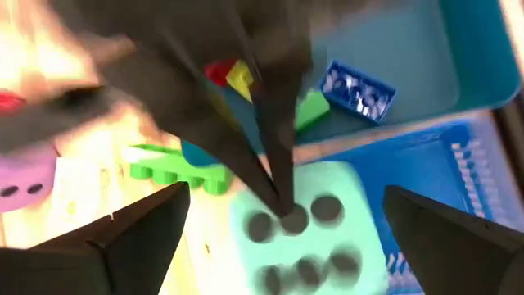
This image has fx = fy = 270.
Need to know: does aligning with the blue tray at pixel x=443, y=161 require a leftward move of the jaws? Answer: no
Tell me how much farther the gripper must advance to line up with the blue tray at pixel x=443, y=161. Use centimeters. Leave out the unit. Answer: 12.0
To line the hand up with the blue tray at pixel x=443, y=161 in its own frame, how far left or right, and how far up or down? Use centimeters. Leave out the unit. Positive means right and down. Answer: [15.0, 3.7]
